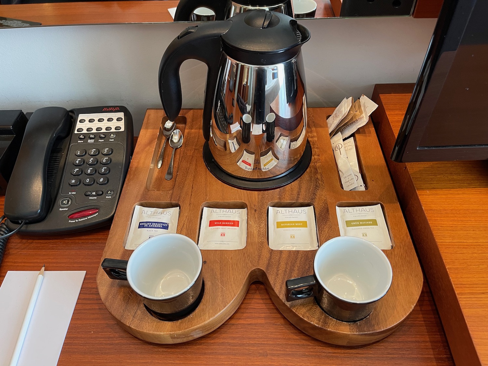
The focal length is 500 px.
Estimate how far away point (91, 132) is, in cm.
76.1
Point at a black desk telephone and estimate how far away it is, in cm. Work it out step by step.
Pixel: (69, 169)
Opposite edges: (20, 231), (120, 106)
Apparent size = sqrt((120 - 20)^2 + (231 - 106)^2) = 160 px
Actual size ≈ 22.9 cm
Distance from the camera = focal length * actual size / apparent size = 500 * 22.9 / 160 = 71.6 cm
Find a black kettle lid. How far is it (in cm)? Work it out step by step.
Pixel: (264, 37)
Opposite edges: (222, 38), (309, 35)
Apparent size = sqrt((309 - 222)^2 + (38 - 35)^2) = 87 px
Actual size ≈ 10.3 cm
Distance from the camera = focal length * actual size / apparent size = 500 * 10.3 / 87 = 59.2 cm
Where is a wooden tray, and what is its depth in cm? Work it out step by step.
Pixel: (257, 252)
Opposite edges: (111, 228), (413, 250)
Apparent size = sqrt((413 - 111)^2 + (250 - 228)^2) = 303 px
Actual size ≈ 38.9 cm
Distance from the camera = focal length * actual size / apparent size = 500 * 38.9 / 303 = 64.2 cm
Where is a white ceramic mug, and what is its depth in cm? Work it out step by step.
Pixel: (345, 278)
Opposite edges: (287, 296), (390, 264)
Apparent size = sqrt((390 - 287)^2 + (296 - 264)^2) = 108 px
Actual size ≈ 12.7 cm
Distance from the camera = focal length * actual size / apparent size = 500 * 12.7 / 108 = 58.8 cm
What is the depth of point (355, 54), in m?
0.781
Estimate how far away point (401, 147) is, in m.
0.589
